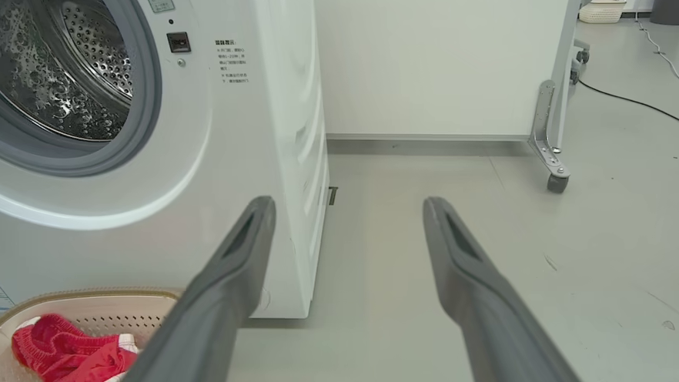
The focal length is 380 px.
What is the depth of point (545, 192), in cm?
91.3
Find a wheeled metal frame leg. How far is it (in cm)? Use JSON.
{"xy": [547, 88], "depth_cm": 93.0}
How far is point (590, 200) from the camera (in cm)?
87.4
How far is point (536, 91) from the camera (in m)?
0.946
